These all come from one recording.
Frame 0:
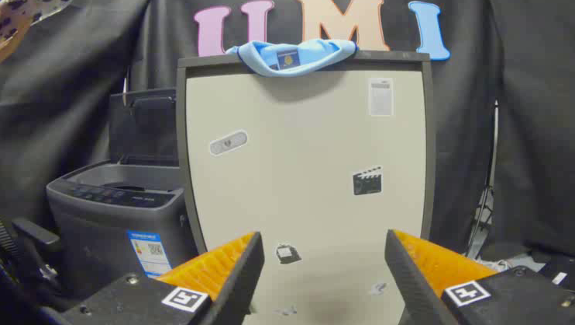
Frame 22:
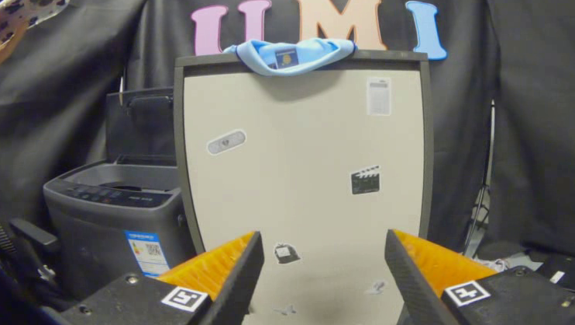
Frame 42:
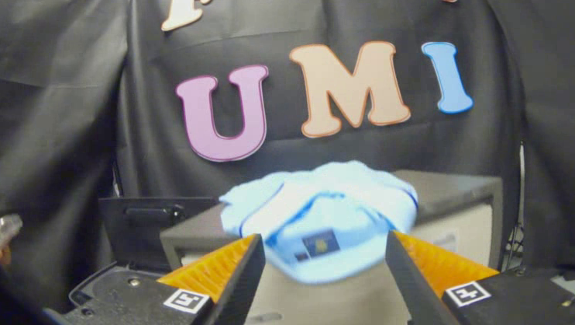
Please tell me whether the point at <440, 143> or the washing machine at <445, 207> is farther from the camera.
It's the point at <440, 143>.
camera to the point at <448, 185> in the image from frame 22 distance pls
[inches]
That's 34.3 inches.
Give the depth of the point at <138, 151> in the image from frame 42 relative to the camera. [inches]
29.1 inches or so.
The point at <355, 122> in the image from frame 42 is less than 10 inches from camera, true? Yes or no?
No
